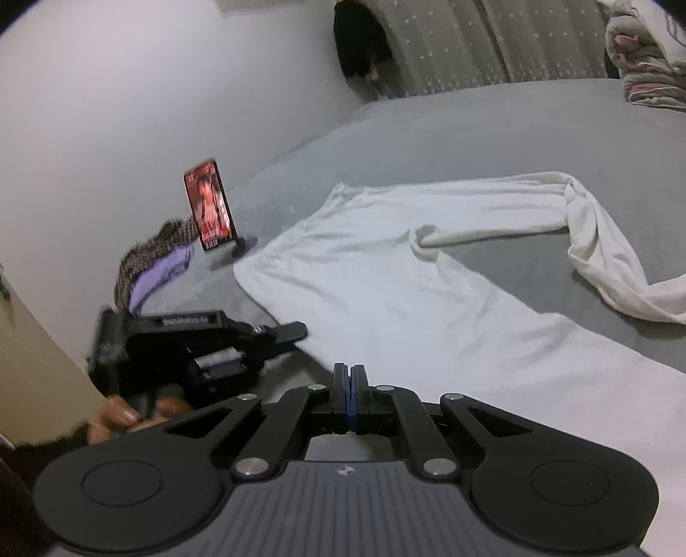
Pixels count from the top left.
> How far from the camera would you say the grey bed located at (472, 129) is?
Approximately 57.7 centimetres
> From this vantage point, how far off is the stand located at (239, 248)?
Approximately 46.0 centimetres
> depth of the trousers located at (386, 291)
Approximately 27.0 centimetres
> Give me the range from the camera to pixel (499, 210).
Approximately 30.1 centimetres
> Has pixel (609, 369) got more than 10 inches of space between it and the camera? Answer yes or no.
No
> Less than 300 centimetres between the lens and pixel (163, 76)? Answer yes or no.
Yes
